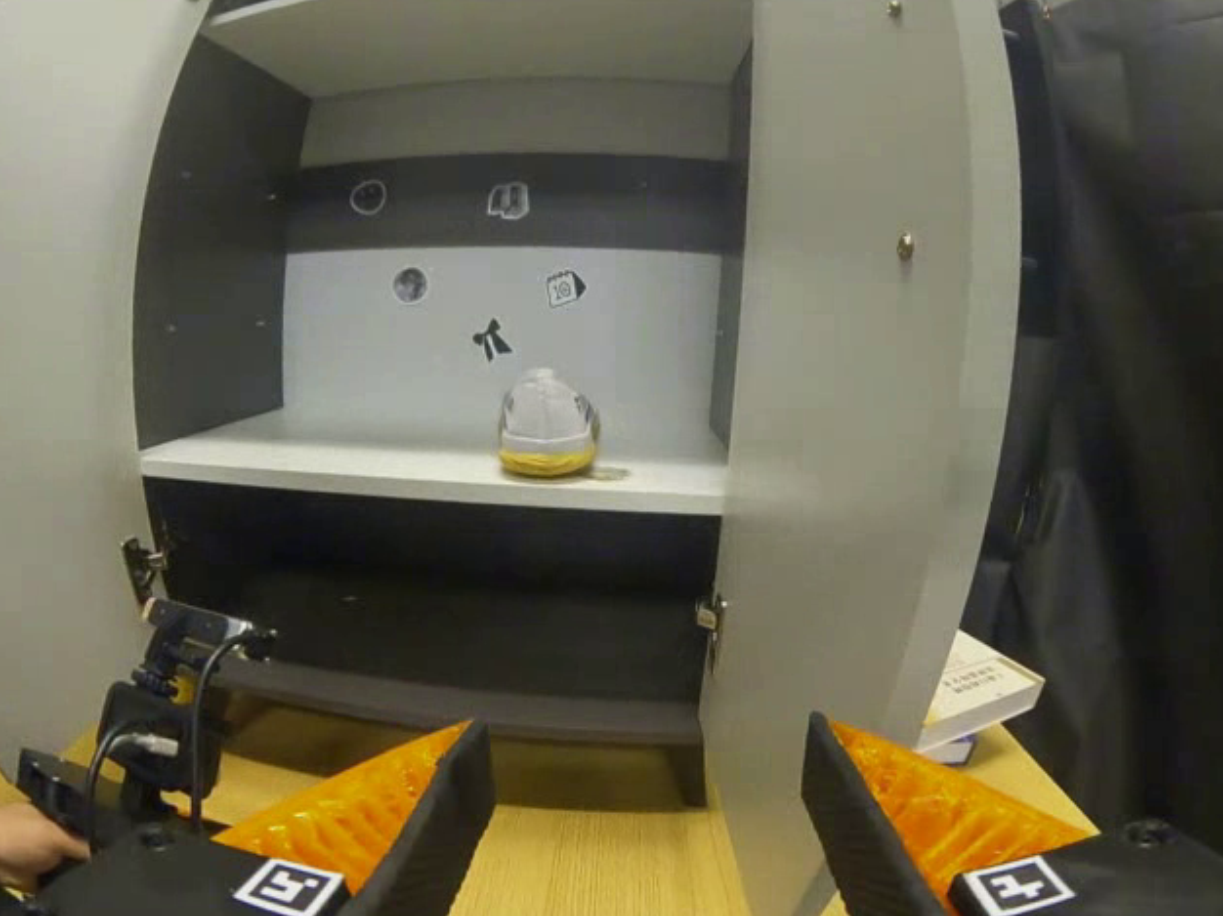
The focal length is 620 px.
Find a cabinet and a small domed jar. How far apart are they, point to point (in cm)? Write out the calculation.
Cabinet: at (491, 26), depth ≈ 41.6 cm
Small domed jar: at (548, 426), depth ≈ 39.5 cm
Gap in the image plane ≈ 43.5 cm
Depth gap = 41.6 - 39.5 = 2.1 cm
Distance = √(gap in the image plane² + depth gap²) = √(43.5² + 2.1²) = 43.6 cm
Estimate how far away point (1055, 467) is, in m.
0.912
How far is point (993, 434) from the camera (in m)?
0.139
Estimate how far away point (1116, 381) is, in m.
0.753
